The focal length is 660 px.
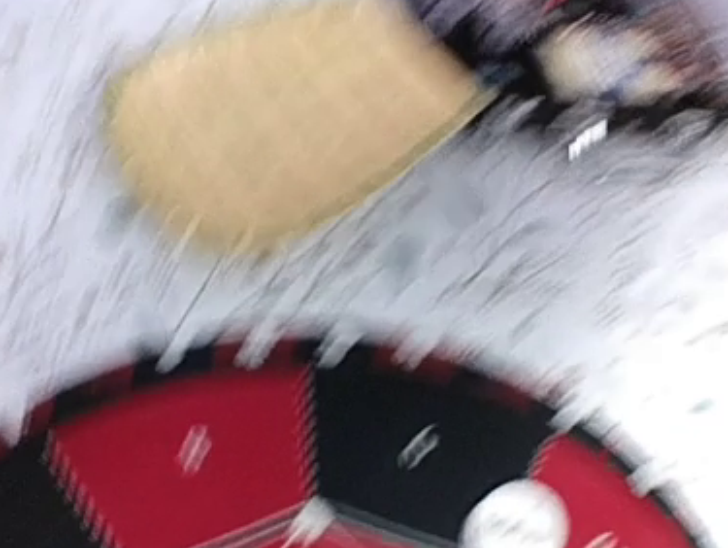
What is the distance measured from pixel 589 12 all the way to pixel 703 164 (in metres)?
0.16

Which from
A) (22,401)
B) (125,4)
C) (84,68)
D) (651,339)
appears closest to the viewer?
(22,401)

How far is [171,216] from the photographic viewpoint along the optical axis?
1.141 feet

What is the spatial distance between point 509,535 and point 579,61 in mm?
349

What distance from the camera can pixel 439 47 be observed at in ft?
1.51

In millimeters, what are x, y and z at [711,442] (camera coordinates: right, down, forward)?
(210, 104, 356)

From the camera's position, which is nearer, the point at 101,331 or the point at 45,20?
the point at 101,331

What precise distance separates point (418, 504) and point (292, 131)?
0.23m

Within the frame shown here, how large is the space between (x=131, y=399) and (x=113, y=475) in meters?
0.04

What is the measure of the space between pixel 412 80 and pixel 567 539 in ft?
0.94

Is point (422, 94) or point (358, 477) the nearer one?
point (358, 477)

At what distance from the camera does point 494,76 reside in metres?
0.45

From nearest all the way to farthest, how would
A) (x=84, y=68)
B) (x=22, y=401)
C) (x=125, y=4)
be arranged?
(x=22, y=401)
(x=84, y=68)
(x=125, y=4)

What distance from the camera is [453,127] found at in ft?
1.28

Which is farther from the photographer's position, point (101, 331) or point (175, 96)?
point (175, 96)

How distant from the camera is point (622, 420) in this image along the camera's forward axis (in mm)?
355

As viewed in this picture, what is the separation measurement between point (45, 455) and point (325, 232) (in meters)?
0.20

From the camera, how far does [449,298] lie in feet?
1.24

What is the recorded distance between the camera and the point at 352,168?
382 mm

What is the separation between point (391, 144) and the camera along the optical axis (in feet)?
1.27

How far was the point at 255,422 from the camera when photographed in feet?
1.04

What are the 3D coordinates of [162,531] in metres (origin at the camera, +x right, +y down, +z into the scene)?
(-0.095, 0.119, 0.284)

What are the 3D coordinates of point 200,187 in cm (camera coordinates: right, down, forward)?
(-9.5, -5.0, 37.4)
